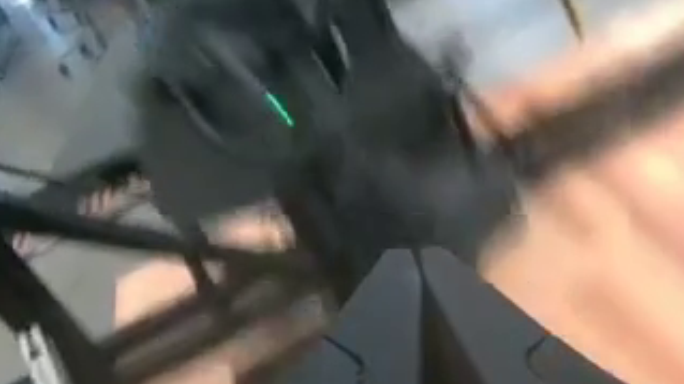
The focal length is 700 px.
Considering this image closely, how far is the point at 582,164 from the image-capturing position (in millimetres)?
657

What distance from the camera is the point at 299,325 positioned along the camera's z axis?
2.075ft

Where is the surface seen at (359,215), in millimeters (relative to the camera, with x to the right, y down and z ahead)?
(9, 12, 360)

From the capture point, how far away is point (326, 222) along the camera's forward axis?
0.35 metres

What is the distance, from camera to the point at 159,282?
770 millimetres

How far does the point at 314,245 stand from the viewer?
0.36 meters

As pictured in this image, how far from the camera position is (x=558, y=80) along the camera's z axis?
31.08 inches

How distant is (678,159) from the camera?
24.06 inches

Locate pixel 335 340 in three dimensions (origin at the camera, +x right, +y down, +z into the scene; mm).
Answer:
(-1, 15, 73)

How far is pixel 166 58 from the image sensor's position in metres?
0.32

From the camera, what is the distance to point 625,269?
1.768 feet

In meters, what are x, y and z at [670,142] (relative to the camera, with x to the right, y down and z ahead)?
(0.302, -0.046, 0.632)
